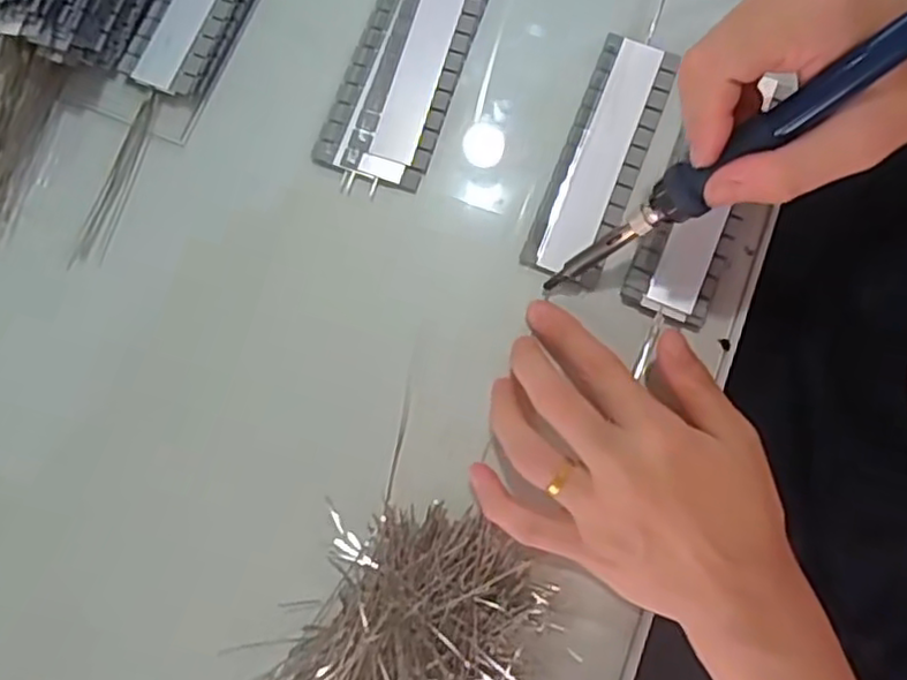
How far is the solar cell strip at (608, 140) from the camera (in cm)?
36.7
